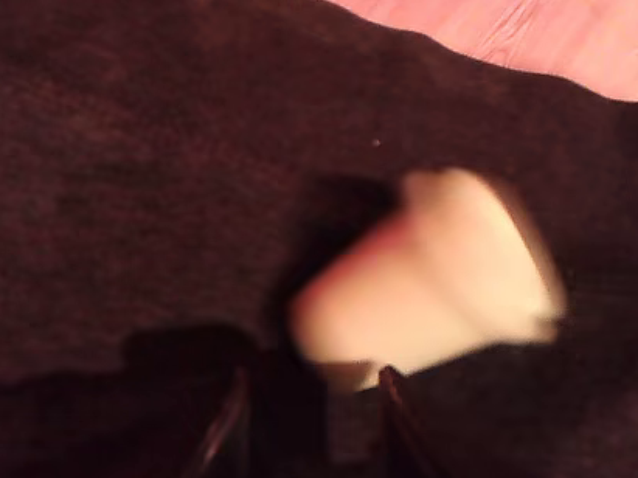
[request] Let's figure out how wide the cream capsule seen at x=433, y=278 is. Use inches. Tell me briefly.
[reply] About 1.5 inches.
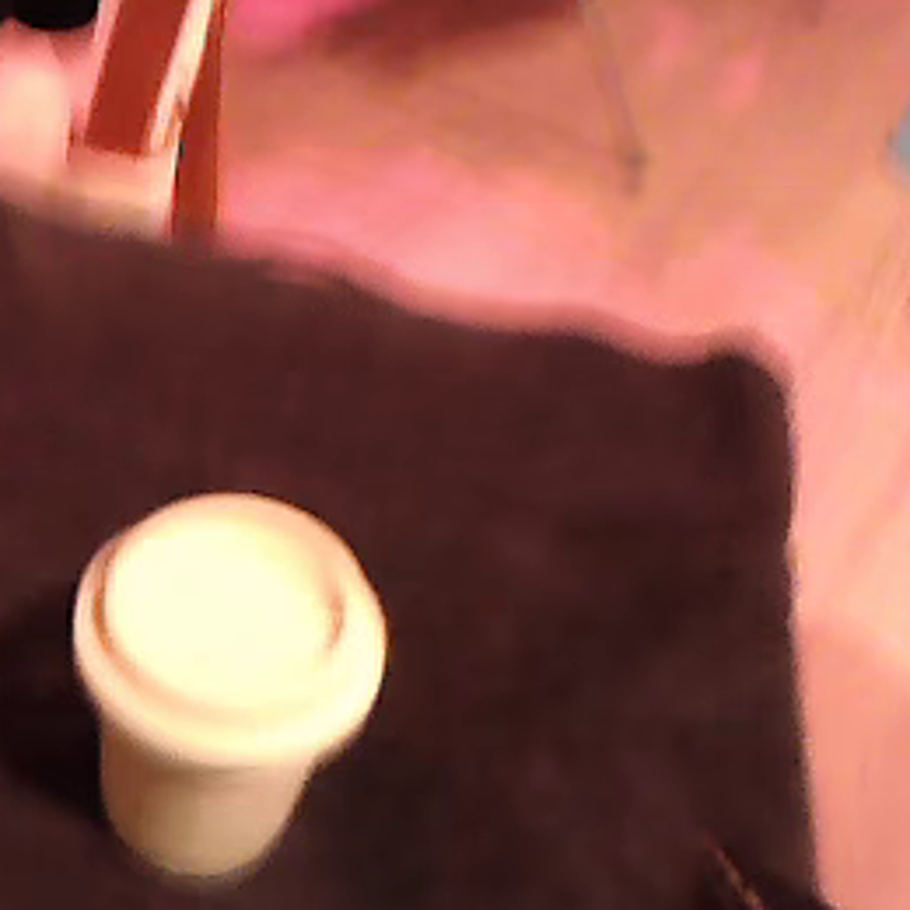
[request] Let's figure out how wide the cream-white capsule seen at x=225, y=677 is. Use inches. Tell me briefly.
[reply] About 1.3 inches.
